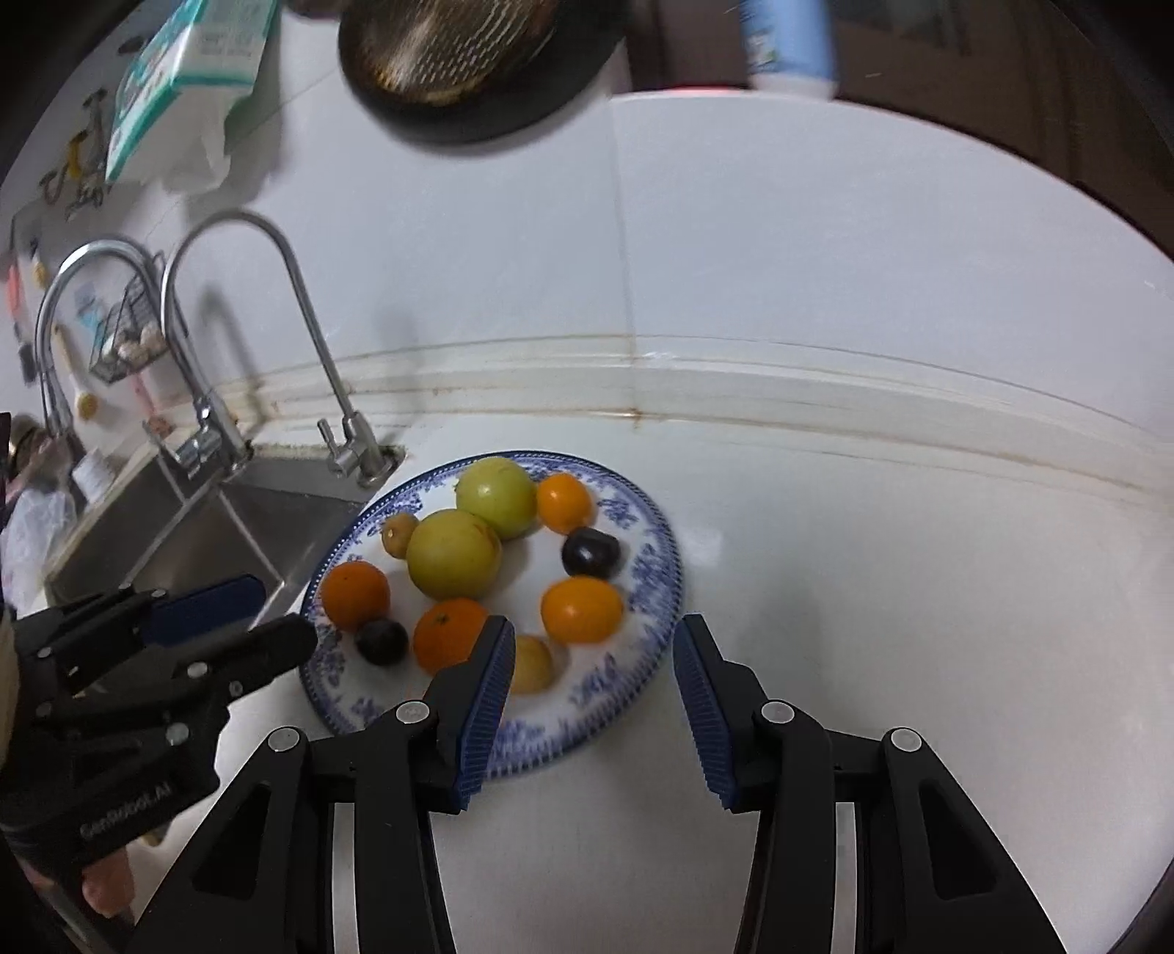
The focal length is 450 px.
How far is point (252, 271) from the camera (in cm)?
35.2
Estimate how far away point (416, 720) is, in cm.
7.0
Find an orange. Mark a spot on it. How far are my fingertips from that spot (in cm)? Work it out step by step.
Where the fingertips would meet: pixel (597, 630), depth: about 12.9 cm
Orange: pixel (580, 607), depth: about 19.0 cm
Forward = object depth - fingertip depth = 19.0 - 12.9 = 6.1 cm
Right of the fingertips: about -0.7 cm
Down from the fingertips: about 0.7 cm
Distance = sqrt(forward^2 + right^2 + down^2) = sqrt(6.1^2 + (-0.7)^2 + 0.7^2) = 6.2 cm
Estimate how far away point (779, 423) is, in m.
0.320
